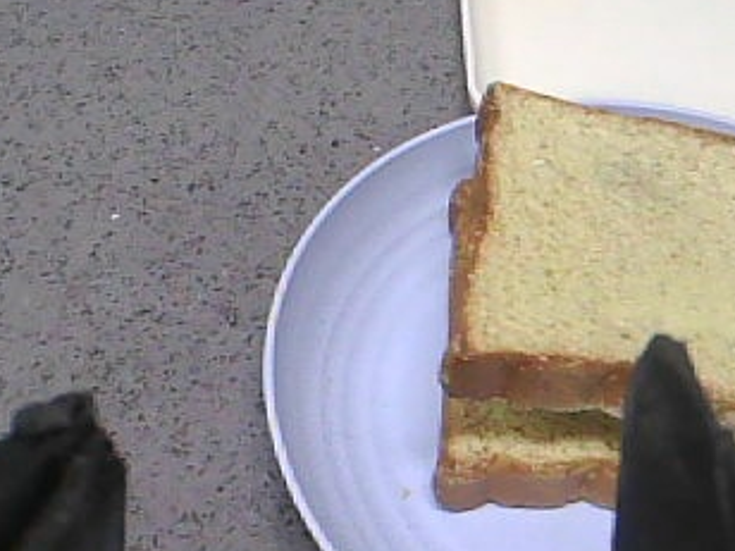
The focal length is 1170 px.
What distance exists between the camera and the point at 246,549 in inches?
12.92

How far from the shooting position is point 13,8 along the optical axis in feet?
1.612

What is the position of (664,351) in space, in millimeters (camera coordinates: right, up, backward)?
(30, -8, -119)

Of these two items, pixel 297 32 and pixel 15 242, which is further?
pixel 297 32

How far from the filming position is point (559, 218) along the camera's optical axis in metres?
0.326

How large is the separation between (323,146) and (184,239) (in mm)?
67

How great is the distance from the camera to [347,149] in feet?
1.433

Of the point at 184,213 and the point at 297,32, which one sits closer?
the point at 184,213

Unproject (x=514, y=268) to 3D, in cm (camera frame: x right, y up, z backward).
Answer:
(3.9, 0.2, -30.9)

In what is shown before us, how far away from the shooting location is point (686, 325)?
304mm

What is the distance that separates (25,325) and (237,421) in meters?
0.079

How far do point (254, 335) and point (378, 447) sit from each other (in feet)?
0.204

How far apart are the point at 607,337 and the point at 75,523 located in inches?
8.52

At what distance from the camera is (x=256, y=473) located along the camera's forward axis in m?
0.345

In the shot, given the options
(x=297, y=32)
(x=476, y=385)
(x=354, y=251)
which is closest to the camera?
(x=476, y=385)

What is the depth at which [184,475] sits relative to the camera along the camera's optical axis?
0.344 metres

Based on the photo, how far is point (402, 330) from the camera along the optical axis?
14.63 inches

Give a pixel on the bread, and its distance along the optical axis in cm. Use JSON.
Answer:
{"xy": [702, 265], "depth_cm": 32.0}
